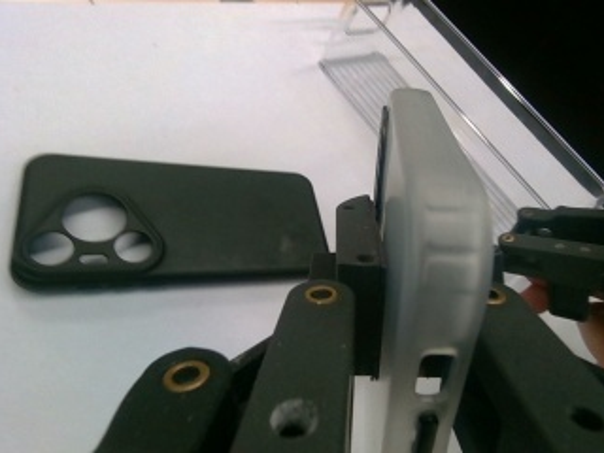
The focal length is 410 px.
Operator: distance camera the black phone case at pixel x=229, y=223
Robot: About 24.2 cm.
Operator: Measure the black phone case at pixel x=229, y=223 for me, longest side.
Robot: It measures roughly 16.1 cm.
